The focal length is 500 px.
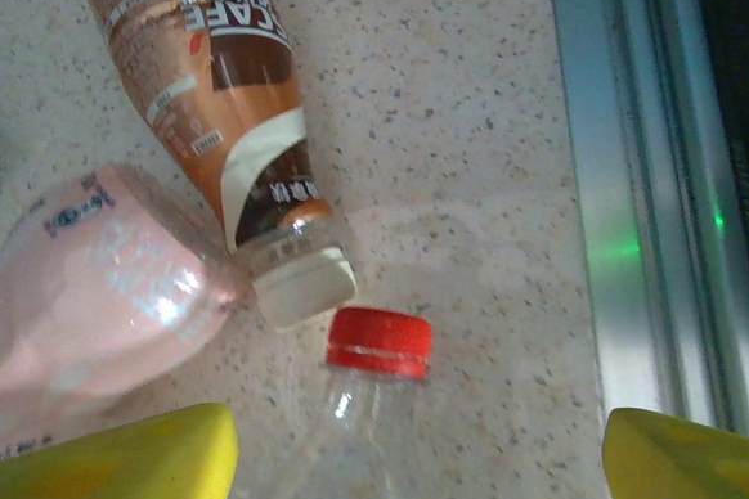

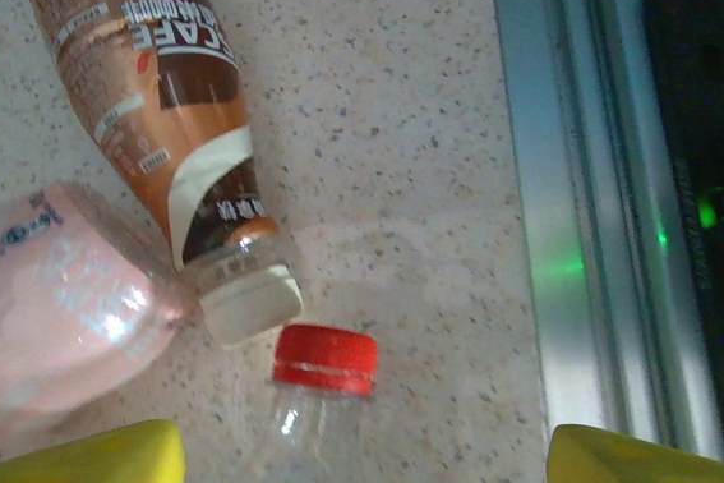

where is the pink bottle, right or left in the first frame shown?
left
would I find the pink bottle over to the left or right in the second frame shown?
left
